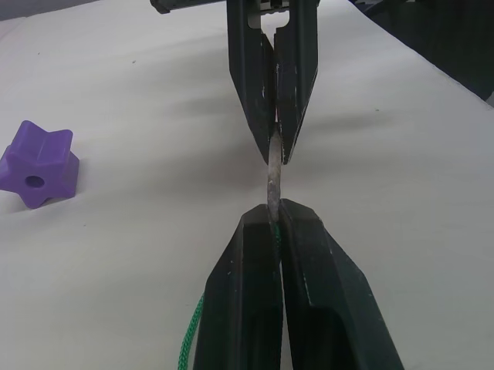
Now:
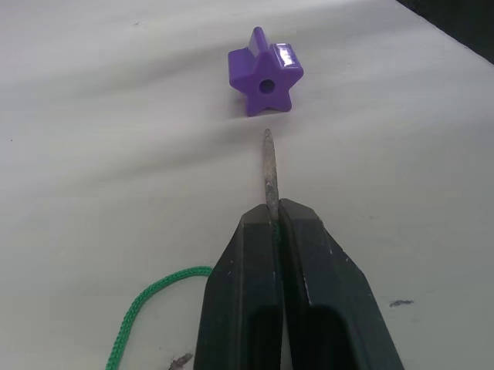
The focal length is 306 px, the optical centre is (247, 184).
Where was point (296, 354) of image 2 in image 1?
on the gripper
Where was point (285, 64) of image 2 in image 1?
moved
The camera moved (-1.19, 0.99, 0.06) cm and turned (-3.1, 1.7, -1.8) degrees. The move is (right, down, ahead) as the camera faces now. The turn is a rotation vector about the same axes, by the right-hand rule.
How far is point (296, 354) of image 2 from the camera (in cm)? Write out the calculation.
In image 1: it moves with the camera, so can't triangulate
Estimated depth: about 6.7 cm
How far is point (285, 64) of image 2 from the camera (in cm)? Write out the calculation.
In image 1: it moved, so can't triangulate
Estimated depth: about 13.1 cm
